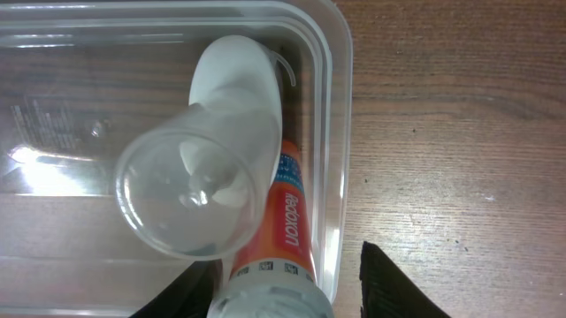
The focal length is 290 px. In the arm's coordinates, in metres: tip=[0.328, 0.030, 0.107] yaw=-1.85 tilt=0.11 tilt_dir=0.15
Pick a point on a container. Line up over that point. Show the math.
Container: pixel (99, 57)
Where the gripper would land: (288, 152)
Error right in the picture ≈ -0.128 m
Error up in the picture ≈ 0.066 m
Picture right, in the arm's axes = (cos(yaw), sin(yaw)) = (cos(-1.85), sin(-1.85)) = (-0.276, -0.961)
Picture up, in the arm's axes = (-sin(yaw), cos(yaw)) = (0.961, -0.276)
Move = error right × picture right + error up × picture up = -0.128 × (-0.276, -0.961) + 0.066 × (0.961, -0.276) = (0.099, 0.105) m
New position = tip + move = (0.328, 0.030) + (0.099, 0.105) = (0.427, 0.135) m
Distance to move = √(0.099² + 0.105²) = 0.144 m
Lined up already (within 0.02 m)? 0.144 ≥ 0.02, so no
